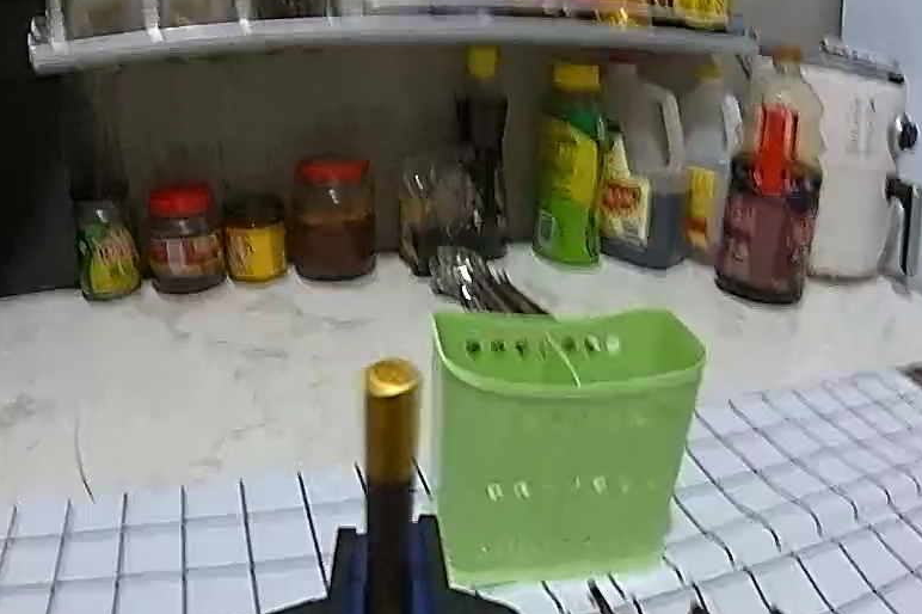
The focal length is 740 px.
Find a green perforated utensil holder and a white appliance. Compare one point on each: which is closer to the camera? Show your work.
Green perforated utensil holder: at (561, 422), depth ≈ 35.2 cm
White appliance: at (867, 206), depth ≈ 76.9 cm
Comparison: 35.2 < 76.9
Answer: green perforated utensil holder
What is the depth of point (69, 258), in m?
0.802
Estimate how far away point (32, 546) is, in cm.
42.2
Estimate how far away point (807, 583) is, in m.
0.377
